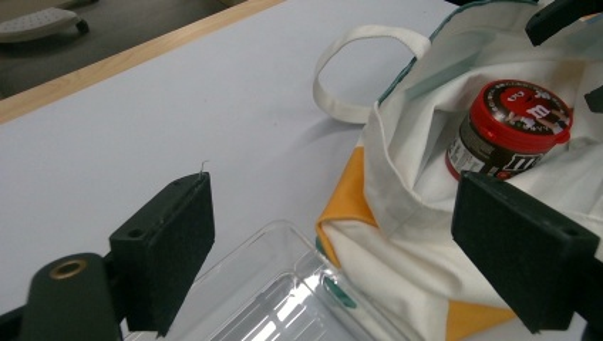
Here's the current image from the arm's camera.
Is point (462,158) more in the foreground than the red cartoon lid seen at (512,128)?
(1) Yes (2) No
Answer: 2
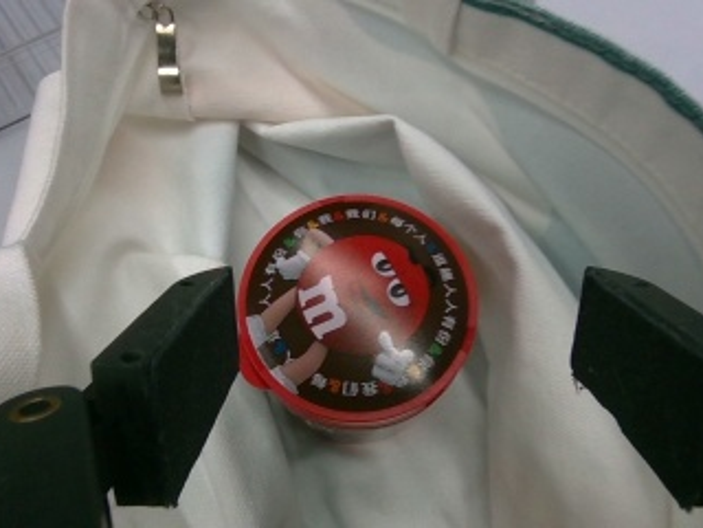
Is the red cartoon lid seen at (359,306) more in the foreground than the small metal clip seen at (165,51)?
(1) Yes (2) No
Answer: 1
